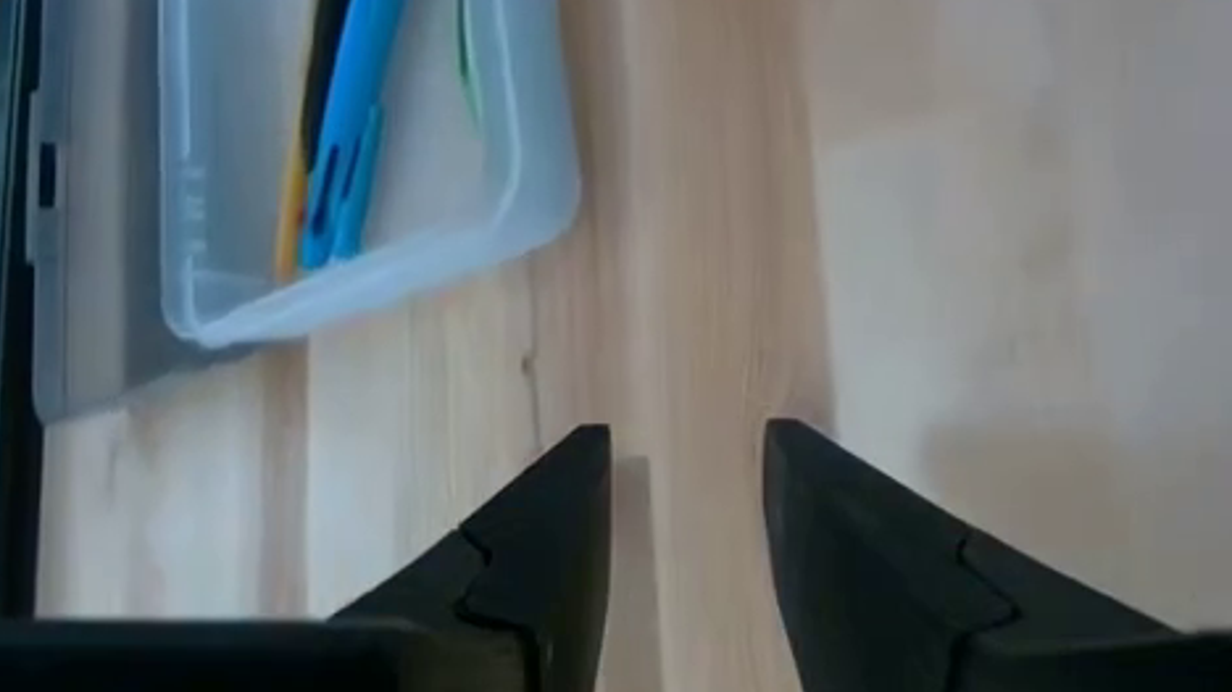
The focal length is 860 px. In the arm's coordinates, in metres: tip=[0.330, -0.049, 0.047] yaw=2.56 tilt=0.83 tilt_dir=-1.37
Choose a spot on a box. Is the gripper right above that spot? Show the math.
Box: at (530, 177)
Where the gripper would land: (865, 474)
Gap right in the image: about -0.056 m
Gap up in the image: about 0.060 m
Image right, in the arm's axes = (cos(yaw), sin(yaw)) = (cos(2.56), sin(2.56)) = (-0.836, 0.549)
Image up, in the arm's axes = (-sin(yaw), cos(yaw)) = (-0.549, -0.836)
Move = gap right * image right + gap up * image up = -0.056 * (-0.836, 0.549) + 0.060 * (-0.549, -0.836) = (0.014, -0.081) m
Goal = tip + move = (0.330, -0.049) + (0.014, -0.081) = (0.344, -0.130) m
Distance to move = sqrt(0.014^2 + (-0.081)^2) = 0.082 m
Lined up (within 0.02 m)? 0.082 >= 0.02, so no
